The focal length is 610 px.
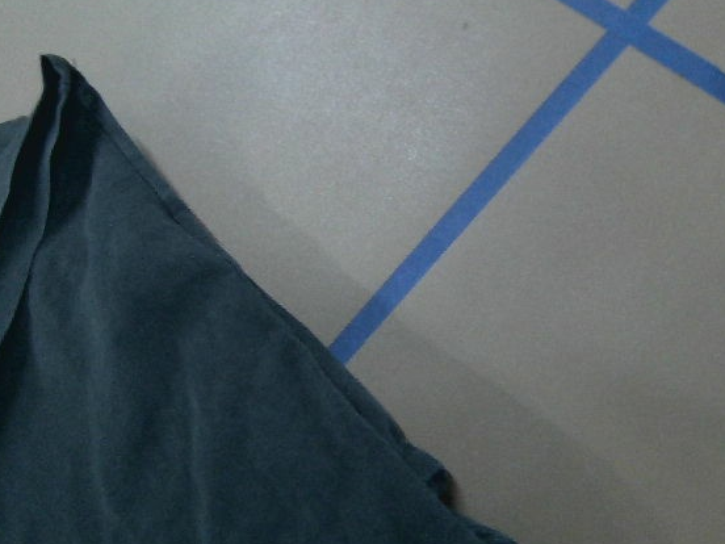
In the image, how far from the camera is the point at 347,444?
0.205 meters

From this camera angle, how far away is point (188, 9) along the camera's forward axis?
29.1 cm

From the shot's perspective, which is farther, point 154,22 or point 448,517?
point 154,22

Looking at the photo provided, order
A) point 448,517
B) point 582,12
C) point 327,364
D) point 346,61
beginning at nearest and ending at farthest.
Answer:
point 448,517 < point 327,364 < point 582,12 < point 346,61

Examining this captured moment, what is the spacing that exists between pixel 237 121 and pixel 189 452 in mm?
141

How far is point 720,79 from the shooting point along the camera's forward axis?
21.7 cm

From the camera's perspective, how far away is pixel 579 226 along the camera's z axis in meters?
0.221

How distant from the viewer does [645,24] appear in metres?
0.229

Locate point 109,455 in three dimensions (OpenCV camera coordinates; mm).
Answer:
(-99, 72, 238)

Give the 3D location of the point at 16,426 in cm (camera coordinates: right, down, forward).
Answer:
(-14.8, 6.6, 26.0)

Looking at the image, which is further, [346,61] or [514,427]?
[346,61]

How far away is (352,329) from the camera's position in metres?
0.233

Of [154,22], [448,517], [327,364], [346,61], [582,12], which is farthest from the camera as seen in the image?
[154,22]

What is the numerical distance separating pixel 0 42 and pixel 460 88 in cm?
24.8

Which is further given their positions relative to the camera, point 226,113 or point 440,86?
point 226,113

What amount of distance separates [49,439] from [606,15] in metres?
0.282

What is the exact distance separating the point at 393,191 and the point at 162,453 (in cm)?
13.6

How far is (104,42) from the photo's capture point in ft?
0.989

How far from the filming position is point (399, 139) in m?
0.247

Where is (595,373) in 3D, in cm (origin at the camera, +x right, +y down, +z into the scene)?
(8.0, 3.5, 20.8)

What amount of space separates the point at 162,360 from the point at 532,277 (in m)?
0.147

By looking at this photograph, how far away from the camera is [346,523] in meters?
0.201

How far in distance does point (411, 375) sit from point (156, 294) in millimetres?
106
